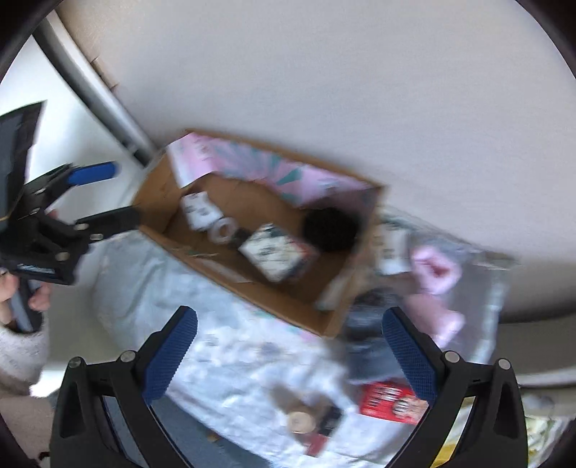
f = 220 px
Which is closer to the camera if you compare point (446, 192) and point (295, 216)? Answer: Point (446, 192).
Answer this for the image: point (388, 229) closer to the camera than point (419, 295)? Return a boolean. Answer: False
distance from camera to point (428, 314)? Measure in centimeters. Roughly is fine. Answer: 21 centimeters.
What distance is point (398, 267) from the camera at? Measure in centimeters. Roughly is fine. Answer: 26 centimeters.
how far apart point (428, 314) and point (348, 351)
Measure in centimeters. Roughly is fine. Answer: 11 centimeters.
Quick one: depth of point (348, 351)? Measure in centimeters. Roughly is fine. Answer: 23 centimeters.
